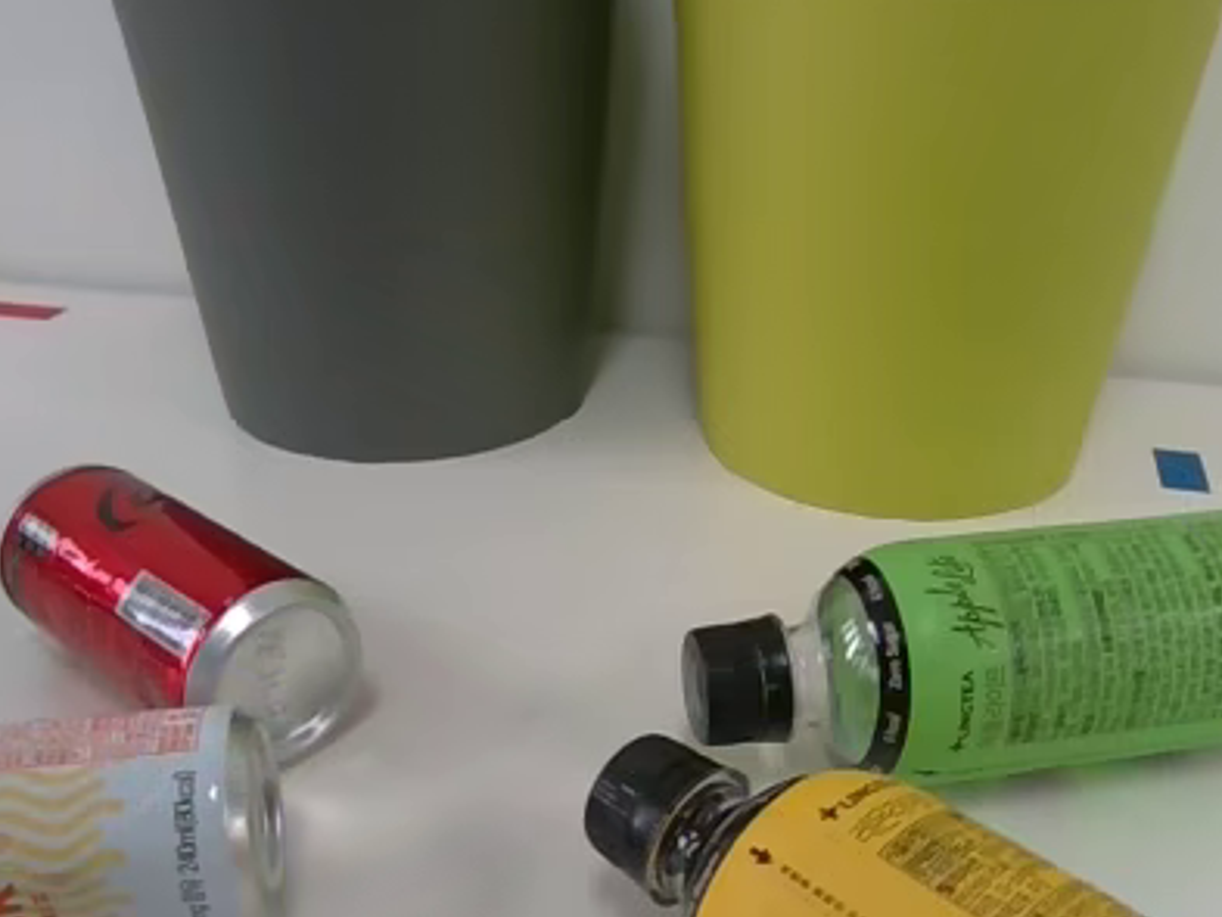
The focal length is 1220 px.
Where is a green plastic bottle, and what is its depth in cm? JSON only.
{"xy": [1096, 641], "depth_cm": 29.4}
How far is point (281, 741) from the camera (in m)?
0.321
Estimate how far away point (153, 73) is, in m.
0.423
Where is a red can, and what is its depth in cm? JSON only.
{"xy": [157, 601], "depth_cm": 31.0}
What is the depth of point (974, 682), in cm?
28.8
